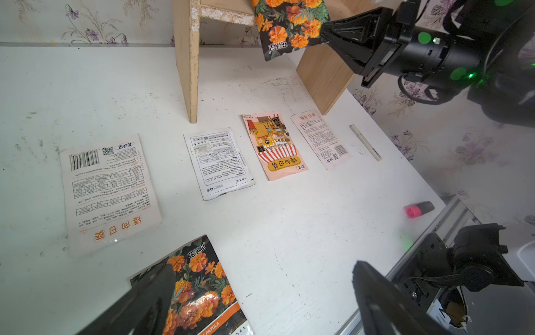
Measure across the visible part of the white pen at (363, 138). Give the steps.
True size ≈ 13.3 cm
Endpoints: (351, 124), (380, 160)
Size in the image = √((380 - 351)² + (160 - 124)²) = 46 px
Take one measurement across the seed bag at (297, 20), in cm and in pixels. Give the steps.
True size ≈ 10.4 cm
Endpoints: (259, 30), (329, 13)
Size in the image = √((329 - 259)² + (30 - 13)²) = 72 px
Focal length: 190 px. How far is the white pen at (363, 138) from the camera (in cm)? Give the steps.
Depth = focal length × true size / size in the image = 190 × 13.3 / 46 = 54.9 cm
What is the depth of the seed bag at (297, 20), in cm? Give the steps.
Depth = focal length × true size / size in the image = 190 × 10.4 / 72 = 27.4 cm
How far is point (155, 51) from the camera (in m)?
0.487
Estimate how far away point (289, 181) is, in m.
0.418
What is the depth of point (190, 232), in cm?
31.0
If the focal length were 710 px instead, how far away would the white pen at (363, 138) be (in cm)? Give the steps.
Depth = focal length × true size / size in the image = 710 × 13.3 / 46 = 205.3 cm
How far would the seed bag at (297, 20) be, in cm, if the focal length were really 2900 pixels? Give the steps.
Depth = focal length × true size / size in the image = 2900 × 10.4 / 72 = 418.9 cm
